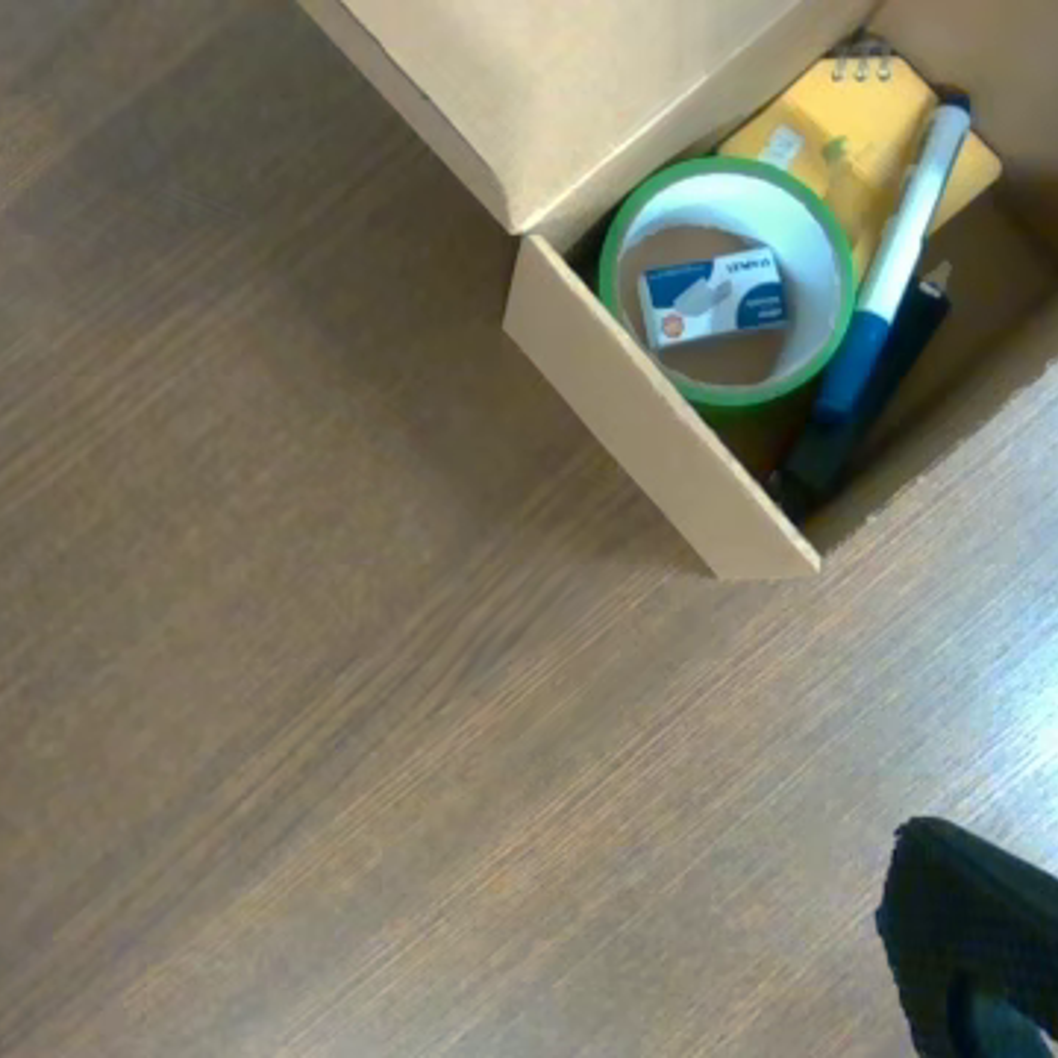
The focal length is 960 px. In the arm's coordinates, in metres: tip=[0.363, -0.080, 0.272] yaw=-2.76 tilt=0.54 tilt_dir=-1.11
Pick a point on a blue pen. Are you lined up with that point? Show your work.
Blue pen: at (903, 245)
Going straight down, the gripper lands at: (461, 678)
Gap right in the image ≈ 0.157 m
Gap up in the image ≈ 0.159 m
Image right, in the arm's axes = (cos(yaw), sin(yaw)) = (cos(-2.76), sin(-2.76)) = (-0.928, -0.372)
Image up, in the arm's axes = (-sin(yaw), cos(yaw)) = (0.372, -0.928)
Move = gap right * image right + gap up * image up = 0.157 * (-0.928, -0.372) + 0.159 * (0.372, -0.928) = (-0.087, -0.206) m
Goal = tip + move = (0.363, -0.080) + (-0.087, -0.206) = (0.276, -0.286) m
Length of the move = sqrt((-0.087)^2 + (-0.206)^2) = 0.224 m
Lined up (within 0.02 m)? 0.224 >= 0.02, so no
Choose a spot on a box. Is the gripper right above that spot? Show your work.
Box: at (556, 104)
Going straight down, the gripper lands at: (461, 678)
Gap right in the image ≈ 0.028 m
Gap up in the image ≈ 0.180 m
Image right, in the arm's axes = (cos(yaw), sin(yaw)) = (cos(-2.76), sin(-2.76)) = (-0.928, -0.372)
Image up, in the arm's axes = (-sin(yaw), cos(yaw)) = (0.372, -0.928)
Move = gap right * image right + gap up * image up = 0.028 * (-0.928, -0.372) + 0.180 * (0.372, -0.928) = (0.041, -0.177) m
Goal = tip + move = (0.363, -0.080) + (0.041, -0.177) = (0.404, -0.257) m
Length of the move = sqrt(0.041^2 + (-0.177)^2) = 0.182 m
Lined up (within 0.02 m)? 0.182 >= 0.02, so no
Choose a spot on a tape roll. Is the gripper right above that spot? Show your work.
Tape roll: at (733, 195)
Going straight down, the gripper lands at: (461, 678)
Gap right in the image ≈ 0.099 m
Gap up in the image ≈ 0.182 m
Image right, in the arm's axes = (cos(yaw), sin(yaw)) = (cos(-2.76), sin(-2.76)) = (-0.928, -0.372)
Image up, in the arm's axes = (-sin(yaw), cos(yaw)) = (0.372, -0.928)
Move = gap right * image right + gap up * image up = 0.099 * (-0.928, -0.372) + 0.182 * (0.372, -0.928) = (-0.024, -0.206) m
Goal = tip + move = (0.363, -0.080) + (-0.024, -0.206) = (0.339, -0.286) m
Length of the move = sqrt((-0.024)^2 + (-0.206)^2) = 0.207 m
Lined up (within 0.02 m)? 0.207 >= 0.02, so no
